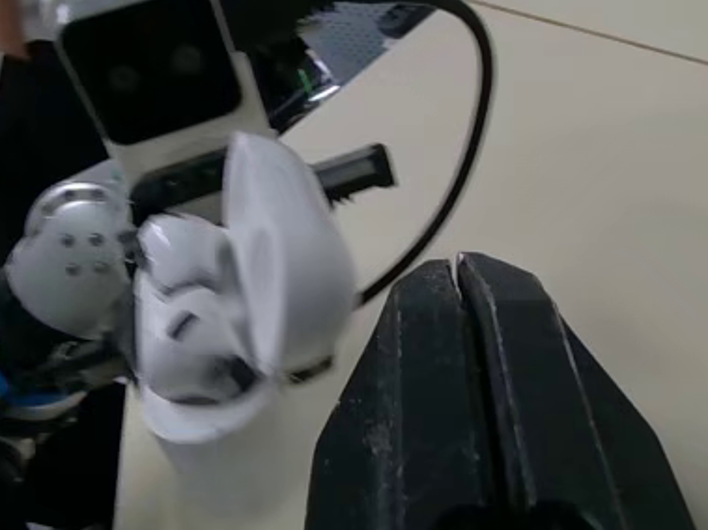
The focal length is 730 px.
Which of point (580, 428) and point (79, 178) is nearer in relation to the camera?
point (580, 428)

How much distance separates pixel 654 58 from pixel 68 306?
33.2 cm

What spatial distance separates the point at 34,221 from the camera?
0.33 metres

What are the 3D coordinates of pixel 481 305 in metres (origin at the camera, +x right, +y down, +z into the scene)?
(0.014, 0.004, 0.078)

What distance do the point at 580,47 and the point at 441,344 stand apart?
438 mm

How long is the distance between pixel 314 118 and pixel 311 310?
677 millimetres

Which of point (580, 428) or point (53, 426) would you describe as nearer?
point (580, 428)

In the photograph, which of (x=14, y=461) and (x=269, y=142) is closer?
(x=269, y=142)

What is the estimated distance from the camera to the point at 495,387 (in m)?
0.07

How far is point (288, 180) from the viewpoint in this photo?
113 millimetres

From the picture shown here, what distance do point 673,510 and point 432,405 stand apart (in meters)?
0.02

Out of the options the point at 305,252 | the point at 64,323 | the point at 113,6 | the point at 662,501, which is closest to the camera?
the point at 662,501

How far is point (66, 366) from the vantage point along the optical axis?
34.7cm

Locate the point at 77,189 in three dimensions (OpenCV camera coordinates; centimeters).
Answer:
(-11.9, -3.3, 32.0)

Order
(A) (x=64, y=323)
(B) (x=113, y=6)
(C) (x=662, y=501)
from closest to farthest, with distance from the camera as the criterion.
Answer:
(C) (x=662, y=501), (B) (x=113, y=6), (A) (x=64, y=323)

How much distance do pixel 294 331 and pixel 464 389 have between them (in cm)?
3.9

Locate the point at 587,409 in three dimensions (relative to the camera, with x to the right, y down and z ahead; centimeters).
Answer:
(2.1, 1.3, 6.6)

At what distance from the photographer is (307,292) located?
0.10 metres

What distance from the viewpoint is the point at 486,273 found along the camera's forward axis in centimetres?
8.4

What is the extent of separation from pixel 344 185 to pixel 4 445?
27.0cm

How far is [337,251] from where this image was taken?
0.10 meters

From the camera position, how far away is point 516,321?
0.07 m

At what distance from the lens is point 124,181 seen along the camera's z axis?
0.22 metres
